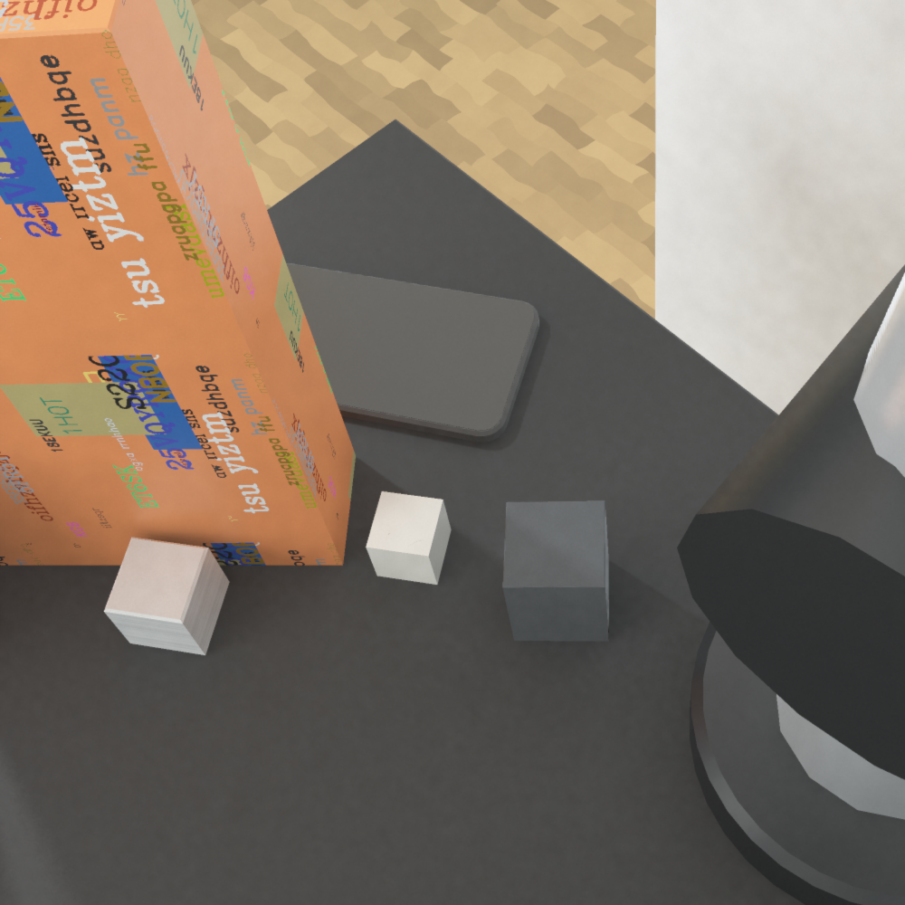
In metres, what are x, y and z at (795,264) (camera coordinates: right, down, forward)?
(0.223, -0.122, 0.870)

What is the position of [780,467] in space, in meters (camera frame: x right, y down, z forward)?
(0.076, 0.003, 0.311)

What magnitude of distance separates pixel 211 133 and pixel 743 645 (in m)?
0.214

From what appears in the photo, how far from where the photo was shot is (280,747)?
52.5 centimetres

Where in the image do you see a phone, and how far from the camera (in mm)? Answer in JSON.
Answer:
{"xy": [418, 351], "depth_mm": 607}

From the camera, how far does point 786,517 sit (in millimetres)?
297

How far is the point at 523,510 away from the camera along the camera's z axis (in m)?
0.509

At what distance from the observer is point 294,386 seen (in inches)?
19.20

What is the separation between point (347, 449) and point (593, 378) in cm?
11.5

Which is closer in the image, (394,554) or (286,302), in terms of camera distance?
(286,302)

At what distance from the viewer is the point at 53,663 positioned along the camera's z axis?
21.92 inches

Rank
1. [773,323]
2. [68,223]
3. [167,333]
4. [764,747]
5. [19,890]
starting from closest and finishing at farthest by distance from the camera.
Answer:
1. [68,223]
2. [167,333]
3. [764,747]
4. [19,890]
5. [773,323]

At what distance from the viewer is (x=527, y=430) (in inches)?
23.12

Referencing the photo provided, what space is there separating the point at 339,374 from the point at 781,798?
0.887ft

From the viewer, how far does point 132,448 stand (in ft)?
1.610

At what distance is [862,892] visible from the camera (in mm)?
437

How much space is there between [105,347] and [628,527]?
232 millimetres

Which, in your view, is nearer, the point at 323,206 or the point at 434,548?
the point at 434,548
